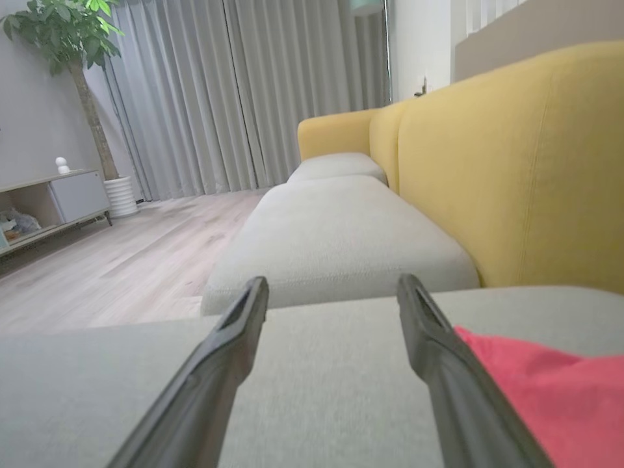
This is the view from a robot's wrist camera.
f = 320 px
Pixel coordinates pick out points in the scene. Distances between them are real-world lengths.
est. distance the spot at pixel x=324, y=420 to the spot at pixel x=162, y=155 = 3.930 m
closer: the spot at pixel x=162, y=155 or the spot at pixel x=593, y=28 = the spot at pixel x=593, y=28
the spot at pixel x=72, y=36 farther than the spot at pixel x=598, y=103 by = 2.244 m
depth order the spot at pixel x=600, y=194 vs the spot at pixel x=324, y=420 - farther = the spot at pixel x=600, y=194
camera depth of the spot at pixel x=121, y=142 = 3.593 m
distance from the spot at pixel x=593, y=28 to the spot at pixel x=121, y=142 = 3.974 m
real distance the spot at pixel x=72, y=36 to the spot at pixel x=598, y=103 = 3.502 m
